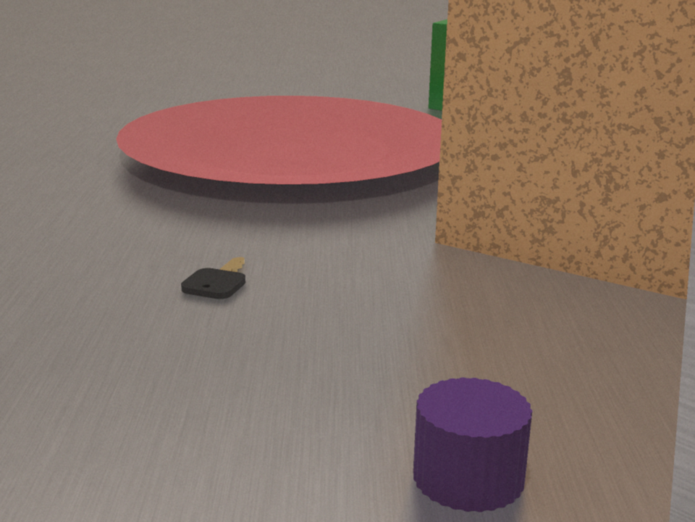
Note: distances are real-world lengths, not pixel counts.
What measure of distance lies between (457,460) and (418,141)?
1.445ft

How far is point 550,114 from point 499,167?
0.042 meters

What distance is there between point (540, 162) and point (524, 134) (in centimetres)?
1.7

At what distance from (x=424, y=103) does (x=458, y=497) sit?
62.1 cm

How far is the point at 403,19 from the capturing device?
4.629ft

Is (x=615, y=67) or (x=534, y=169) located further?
(x=534, y=169)

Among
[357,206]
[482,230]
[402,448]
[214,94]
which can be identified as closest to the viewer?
[402,448]

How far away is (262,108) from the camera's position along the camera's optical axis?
0.815 metres

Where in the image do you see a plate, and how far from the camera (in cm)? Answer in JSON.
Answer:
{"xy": [284, 139], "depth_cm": 74.8}

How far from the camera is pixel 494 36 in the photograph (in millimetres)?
494

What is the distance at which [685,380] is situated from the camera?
20.4 centimetres

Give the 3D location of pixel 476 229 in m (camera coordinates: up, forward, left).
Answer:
(0.018, 0.537, -0.074)

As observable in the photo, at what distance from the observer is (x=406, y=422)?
372 millimetres

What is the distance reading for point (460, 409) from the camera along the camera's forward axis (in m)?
0.324

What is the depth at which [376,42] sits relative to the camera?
1217 millimetres

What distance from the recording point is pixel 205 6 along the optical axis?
4.981ft

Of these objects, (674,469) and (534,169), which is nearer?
(674,469)

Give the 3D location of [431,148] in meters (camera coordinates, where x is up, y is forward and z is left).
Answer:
(0.084, 0.700, -0.062)
